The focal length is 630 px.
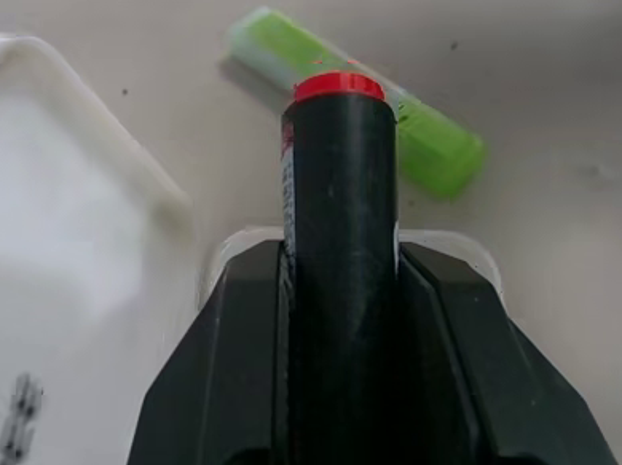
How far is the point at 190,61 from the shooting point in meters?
0.247

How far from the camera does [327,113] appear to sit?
0.306 feet

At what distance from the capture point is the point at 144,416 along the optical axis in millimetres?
63

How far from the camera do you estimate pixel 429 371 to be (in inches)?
2.84

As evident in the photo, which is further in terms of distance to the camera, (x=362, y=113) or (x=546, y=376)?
(x=362, y=113)

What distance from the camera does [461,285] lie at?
7.8 centimetres

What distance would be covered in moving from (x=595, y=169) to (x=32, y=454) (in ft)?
0.636

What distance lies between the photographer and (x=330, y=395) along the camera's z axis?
80 mm

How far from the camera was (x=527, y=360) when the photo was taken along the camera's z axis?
0.066 m

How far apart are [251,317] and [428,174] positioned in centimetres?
15.6

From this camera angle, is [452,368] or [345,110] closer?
[452,368]

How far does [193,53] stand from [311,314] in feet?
0.625

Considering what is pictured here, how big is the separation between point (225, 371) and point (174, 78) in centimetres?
19.8

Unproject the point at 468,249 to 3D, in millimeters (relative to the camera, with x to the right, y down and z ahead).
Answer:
(49, 5, 199)

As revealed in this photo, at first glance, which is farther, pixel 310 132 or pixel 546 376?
pixel 310 132

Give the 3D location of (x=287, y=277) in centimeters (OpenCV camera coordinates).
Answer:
(-0.3, 0.6, 8.8)

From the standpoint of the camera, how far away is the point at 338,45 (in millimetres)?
253
